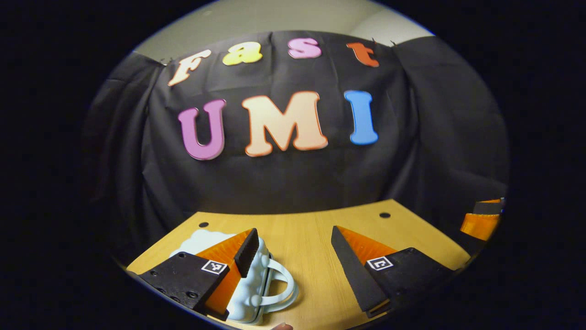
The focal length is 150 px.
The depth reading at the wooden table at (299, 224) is 22.5 inches.
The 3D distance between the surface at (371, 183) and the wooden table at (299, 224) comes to 16.0 inches.
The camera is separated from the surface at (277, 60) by 20.4 inches.
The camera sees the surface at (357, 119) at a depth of 22.9 inches.
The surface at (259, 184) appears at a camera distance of 24.6 inches.
